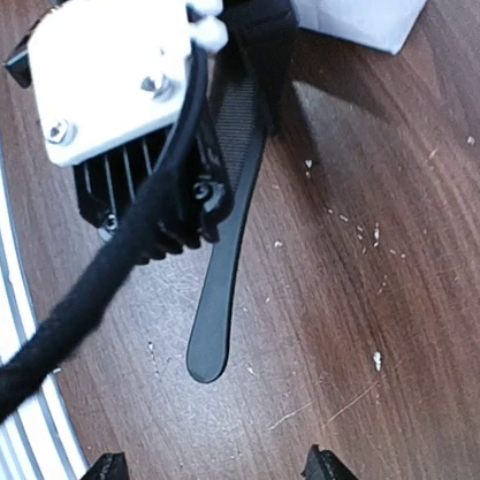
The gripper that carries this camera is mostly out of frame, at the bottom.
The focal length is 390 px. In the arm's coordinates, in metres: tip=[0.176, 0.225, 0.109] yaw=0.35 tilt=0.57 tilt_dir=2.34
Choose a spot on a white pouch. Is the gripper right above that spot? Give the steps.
White pouch: at (376, 18)
Going straight down, the gripper lands at: (266, 390)
Offset right in the picture: about 0.070 m
Offset up in the picture: about 0.178 m
Picture right, in the arm's axes = (cos(yaw), sin(yaw)) = (cos(0.35), sin(0.35)) = (0.939, 0.343)
Picture up, in the arm's axes = (-sin(yaw), cos(yaw)) = (-0.343, 0.939)
Move = offset right * picture right + offset up * picture up = 0.070 * (0.939, 0.343) + 0.178 * (-0.343, 0.939) = (0.005, 0.191) m
Goal = tip + move = (0.176, 0.225) + (0.005, 0.191) = (0.181, 0.416) m
Length of the move = sqrt(0.005^2 + 0.191^2) = 0.191 m
Lined up (within 0.02 m)? 0.191 >= 0.02, so no
